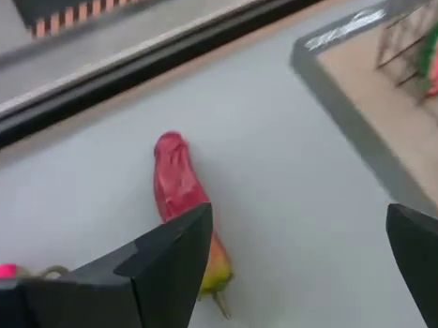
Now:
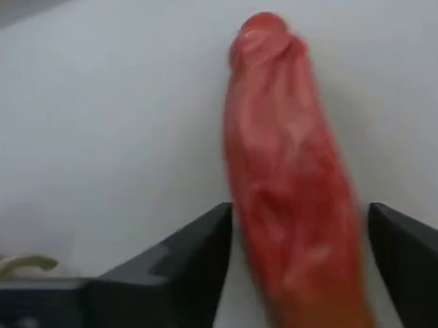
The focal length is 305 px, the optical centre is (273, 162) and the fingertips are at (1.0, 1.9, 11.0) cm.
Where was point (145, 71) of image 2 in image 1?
[114, 163]
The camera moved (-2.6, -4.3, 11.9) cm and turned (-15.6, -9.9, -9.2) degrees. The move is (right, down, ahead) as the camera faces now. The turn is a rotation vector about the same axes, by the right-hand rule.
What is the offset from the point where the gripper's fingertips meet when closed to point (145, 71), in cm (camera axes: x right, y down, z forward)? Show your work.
In image 1: (114, 163)
Lens distortion: small
Without the rotation = (114, 163) rotated by (15.6, 9.9, 9.2) degrees = (179, 60)
Disparity in x = 179 − 145 = 34 px
Pixels from centre = 179 − 273 = -94 px
Depth = (focal length × move right − pixels from centre × move ahead) ÷ disparity = (305 × (-2.6) − (-94) × 11.9) ÷ 34 = (-793 − (-1118.6)) ÷ 34 = 325.6 ÷ 34 = 9.6 cm
Right of the camera = (x − centre x) × depth ÷ focal length = (145 − 273) × 9.6 ÷ 305 = -4.0 cm
Down from the camera = (y − centre y) × depth ÷ focal length = (71 − 162) × 9.6 ÷ 305 = -2.9 cm
From the fingertips = (right, down, depth) − fingertips = (-4.0, -2.9, 9.6) − (1.0, 1.9, 11.0) = (-5.0, -4.8, -1.4) cm
Between the fingers? no
